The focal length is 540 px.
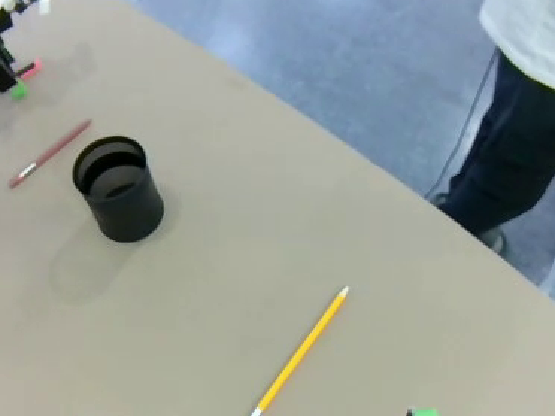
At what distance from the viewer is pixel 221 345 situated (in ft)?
1.819

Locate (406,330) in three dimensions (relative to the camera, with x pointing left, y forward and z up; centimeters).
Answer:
(-14.0, 56.2, -12.9)

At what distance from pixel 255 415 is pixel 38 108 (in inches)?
20.79

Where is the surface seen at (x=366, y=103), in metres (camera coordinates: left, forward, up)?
(-0.325, 1.953, 0.386)

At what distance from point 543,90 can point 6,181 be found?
884 mm

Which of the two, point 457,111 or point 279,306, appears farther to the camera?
point 457,111

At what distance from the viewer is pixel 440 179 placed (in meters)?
1.785

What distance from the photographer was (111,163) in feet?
1.929

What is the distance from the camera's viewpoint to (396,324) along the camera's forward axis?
1.857ft

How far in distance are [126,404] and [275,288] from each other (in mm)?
204

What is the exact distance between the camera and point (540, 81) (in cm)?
86.3

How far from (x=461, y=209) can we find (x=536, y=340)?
2.642ft

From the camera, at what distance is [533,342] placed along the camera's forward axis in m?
0.553

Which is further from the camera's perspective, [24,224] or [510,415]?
[24,224]

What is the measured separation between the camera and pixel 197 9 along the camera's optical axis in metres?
2.227

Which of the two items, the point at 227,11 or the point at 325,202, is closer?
the point at 325,202

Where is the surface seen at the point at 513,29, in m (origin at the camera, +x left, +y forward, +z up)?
(-0.411, 0.854, 0.321)

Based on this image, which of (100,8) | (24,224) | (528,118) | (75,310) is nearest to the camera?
(75,310)

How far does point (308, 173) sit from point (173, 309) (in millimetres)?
231

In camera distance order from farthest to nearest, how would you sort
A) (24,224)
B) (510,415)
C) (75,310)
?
(24,224) > (75,310) > (510,415)

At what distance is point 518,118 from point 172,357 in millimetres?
786

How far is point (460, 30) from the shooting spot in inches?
85.87

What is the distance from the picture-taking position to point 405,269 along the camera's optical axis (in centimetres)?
59.8
